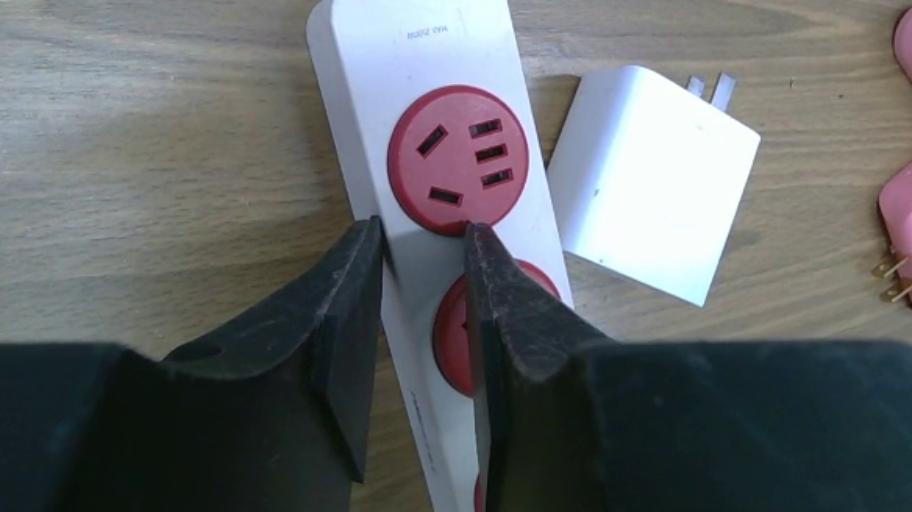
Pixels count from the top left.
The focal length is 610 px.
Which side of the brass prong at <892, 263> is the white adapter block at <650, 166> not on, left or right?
Right.
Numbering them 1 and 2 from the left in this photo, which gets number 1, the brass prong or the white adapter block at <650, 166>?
The white adapter block.
